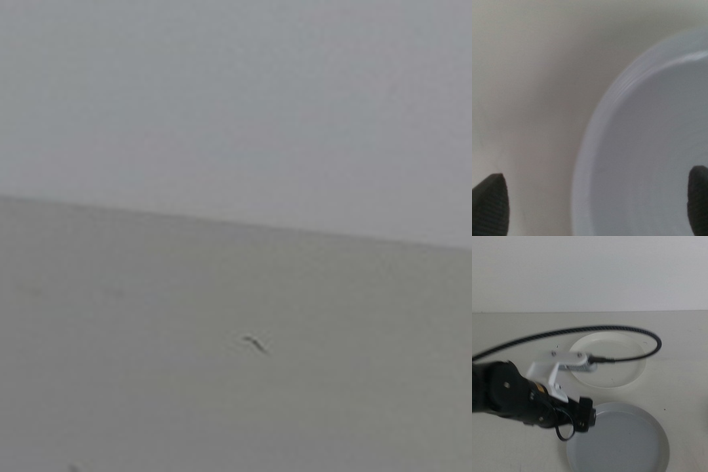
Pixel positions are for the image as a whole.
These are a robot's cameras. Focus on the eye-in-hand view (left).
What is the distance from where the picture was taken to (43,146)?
0.648m

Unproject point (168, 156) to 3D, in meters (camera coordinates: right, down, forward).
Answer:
(-0.030, -0.036, 0.650)

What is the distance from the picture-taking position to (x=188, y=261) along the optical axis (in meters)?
0.614

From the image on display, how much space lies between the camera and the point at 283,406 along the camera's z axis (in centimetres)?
51.2

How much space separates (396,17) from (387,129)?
0.165ft

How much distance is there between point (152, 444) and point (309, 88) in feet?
0.710

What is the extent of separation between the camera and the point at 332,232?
666mm

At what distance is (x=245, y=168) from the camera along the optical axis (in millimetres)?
654

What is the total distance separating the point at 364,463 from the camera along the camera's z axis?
48.6 centimetres

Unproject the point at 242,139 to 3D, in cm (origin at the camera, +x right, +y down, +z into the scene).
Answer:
(0.3, -4.3, 64.8)

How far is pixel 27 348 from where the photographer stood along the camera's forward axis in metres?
0.525

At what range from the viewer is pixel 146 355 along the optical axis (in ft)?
1.757

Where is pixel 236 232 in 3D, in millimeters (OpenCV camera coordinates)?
(0, -1, 649)

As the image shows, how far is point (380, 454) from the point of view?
0.492 meters
